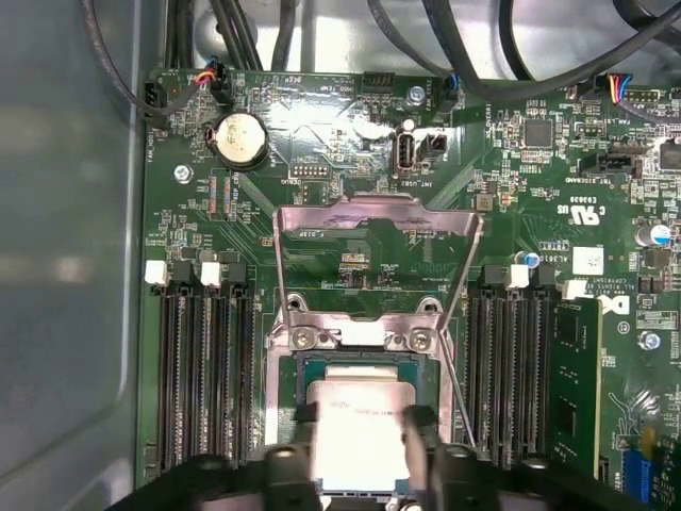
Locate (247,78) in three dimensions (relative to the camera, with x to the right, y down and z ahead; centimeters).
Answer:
(-3.9, -7.6, 17.4)

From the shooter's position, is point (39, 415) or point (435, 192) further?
point (435, 192)

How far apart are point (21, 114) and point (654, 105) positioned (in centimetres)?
22.9

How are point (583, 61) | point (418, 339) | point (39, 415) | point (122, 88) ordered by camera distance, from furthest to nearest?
1. point (583, 61)
2. point (418, 339)
3. point (122, 88)
4. point (39, 415)

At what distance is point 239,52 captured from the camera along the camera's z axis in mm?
183

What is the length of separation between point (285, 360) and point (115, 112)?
0.373 ft

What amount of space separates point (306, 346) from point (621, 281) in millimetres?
135

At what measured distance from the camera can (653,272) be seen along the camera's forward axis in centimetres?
17.6

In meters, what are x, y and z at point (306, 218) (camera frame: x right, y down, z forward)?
(-0.014, -0.017, 0.172)

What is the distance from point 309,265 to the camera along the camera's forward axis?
0.173 m

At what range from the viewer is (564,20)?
19.0 centimetres

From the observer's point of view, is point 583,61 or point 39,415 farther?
point 583,61

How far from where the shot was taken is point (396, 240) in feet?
0.572

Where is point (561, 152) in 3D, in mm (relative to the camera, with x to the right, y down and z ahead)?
(93, -46, 176)

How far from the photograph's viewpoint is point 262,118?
0.569 ft

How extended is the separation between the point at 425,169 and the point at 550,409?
4.31 inches

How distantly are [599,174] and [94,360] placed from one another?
209mm

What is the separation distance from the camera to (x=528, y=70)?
178 mm

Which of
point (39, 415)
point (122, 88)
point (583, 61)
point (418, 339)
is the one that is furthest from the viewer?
point (583, 61)

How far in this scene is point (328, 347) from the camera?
0.551ft

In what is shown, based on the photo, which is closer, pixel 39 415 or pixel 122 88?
pixel 39 415

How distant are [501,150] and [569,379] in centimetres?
9.4

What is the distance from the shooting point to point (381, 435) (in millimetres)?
160
